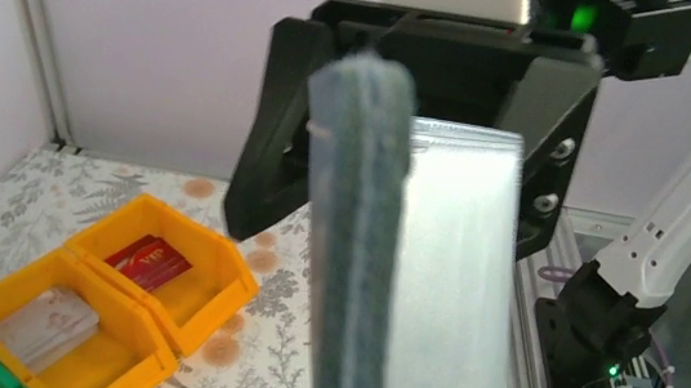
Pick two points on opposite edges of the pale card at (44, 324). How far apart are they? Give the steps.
True size ≈ 6.7 cm
Opposite edges: (29, 302), (65, 354)
Size in pixels = √((65 - 29)² + (354 - 302)²) = 63 px
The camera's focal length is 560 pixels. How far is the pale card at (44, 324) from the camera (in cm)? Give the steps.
Distance = focal length × true size / size in pixels = 560 × 6.7 / 63 = 59.6 cm
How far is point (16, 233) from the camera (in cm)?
70.9
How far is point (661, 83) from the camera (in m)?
0.728
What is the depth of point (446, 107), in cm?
19.1
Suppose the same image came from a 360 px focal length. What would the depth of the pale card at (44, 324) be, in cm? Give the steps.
Distance = focal length × true size / size in pixels = 360 × 6.7 / 63 = 38.3 cm
